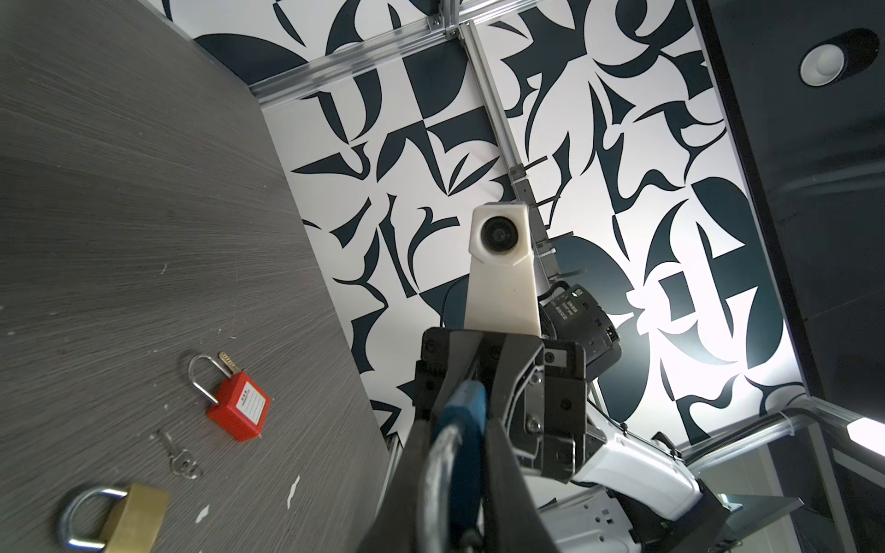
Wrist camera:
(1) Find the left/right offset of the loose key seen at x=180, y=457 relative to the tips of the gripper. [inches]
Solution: left: 8.1 inches
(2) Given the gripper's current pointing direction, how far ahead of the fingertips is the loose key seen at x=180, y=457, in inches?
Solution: 3.5 inches
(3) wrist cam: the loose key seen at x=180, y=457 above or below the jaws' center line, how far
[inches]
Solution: down: 5.5 inches
